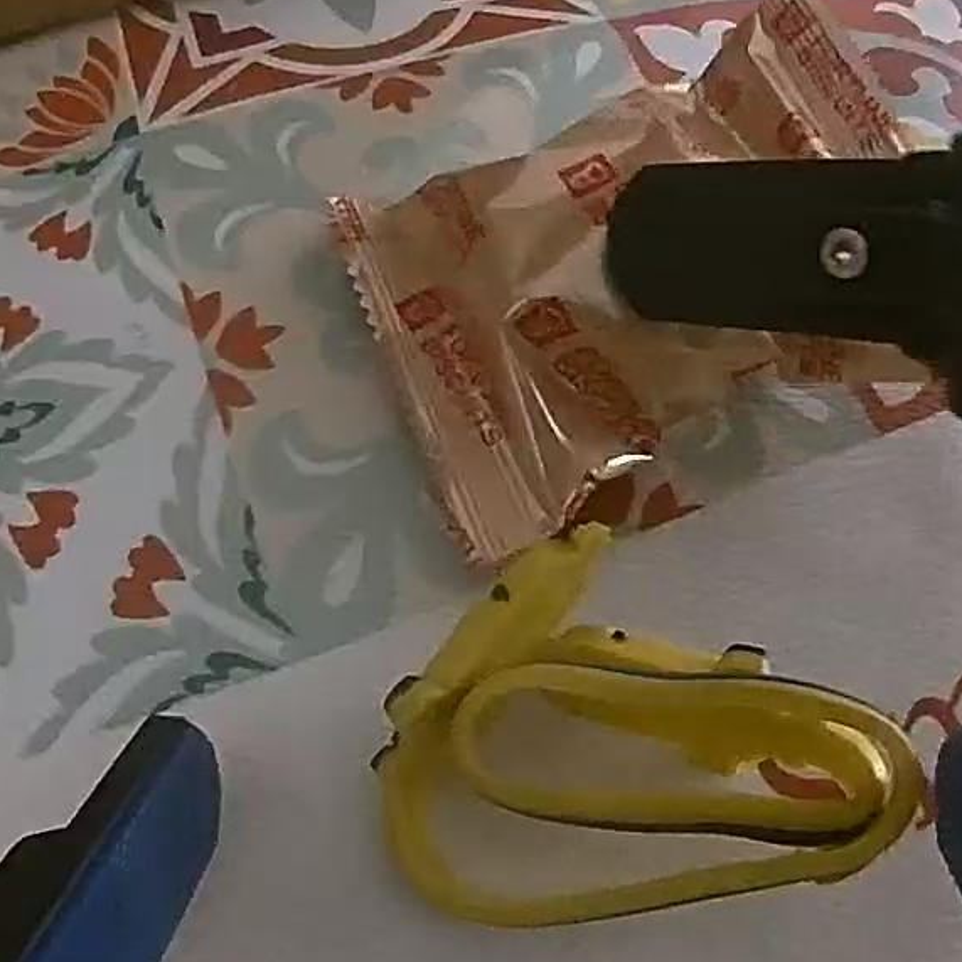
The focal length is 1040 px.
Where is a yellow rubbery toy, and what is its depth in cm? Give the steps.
Pixel: (733, 718)
Edge pixels: (540, 925), (724, 650)
Size in the image = sqrt((724 - 540)^2 + (925 - 650)^2) = 331 px
Real size: about 3.9 cm
Distance from the camera = focal length * real size / size in the image = 1040 * 3.9 / 331 = 12.3 cm
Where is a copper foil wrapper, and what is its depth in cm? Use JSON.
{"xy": [536, 391], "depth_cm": 13.2}
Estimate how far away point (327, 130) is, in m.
0.171
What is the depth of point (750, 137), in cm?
14.8
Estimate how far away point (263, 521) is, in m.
0.137
